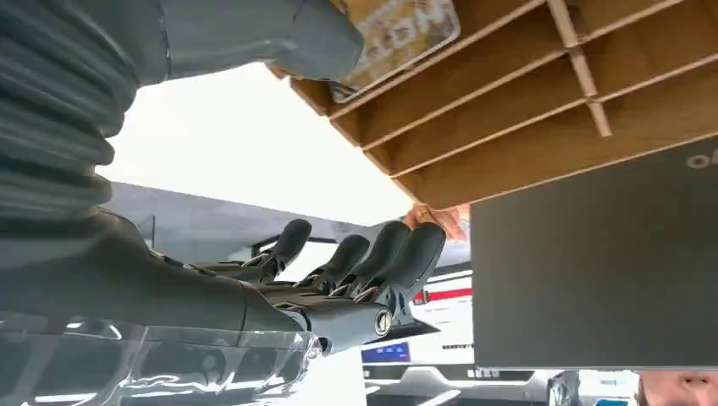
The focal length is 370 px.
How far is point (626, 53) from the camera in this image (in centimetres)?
14.6

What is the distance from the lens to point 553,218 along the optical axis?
0.863ft

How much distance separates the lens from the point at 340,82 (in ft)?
0.47

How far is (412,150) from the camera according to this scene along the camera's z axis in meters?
0.20

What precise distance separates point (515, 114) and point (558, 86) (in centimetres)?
2.1

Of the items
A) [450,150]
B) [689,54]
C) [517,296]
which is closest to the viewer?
[689,54]

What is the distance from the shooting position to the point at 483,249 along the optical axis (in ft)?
0.94

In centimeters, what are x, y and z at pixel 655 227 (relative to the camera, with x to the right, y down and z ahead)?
(18.1, 1.4, 22.2)

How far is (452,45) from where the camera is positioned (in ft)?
0.46

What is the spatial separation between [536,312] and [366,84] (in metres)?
0.20

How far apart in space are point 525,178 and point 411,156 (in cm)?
6.0

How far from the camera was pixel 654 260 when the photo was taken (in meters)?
0.21

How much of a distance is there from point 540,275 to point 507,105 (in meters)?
0.14

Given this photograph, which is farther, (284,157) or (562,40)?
(284,157)

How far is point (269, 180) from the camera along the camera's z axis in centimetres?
49.3

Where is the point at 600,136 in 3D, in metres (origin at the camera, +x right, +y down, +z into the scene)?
(0.113, -0.032, 0.170)
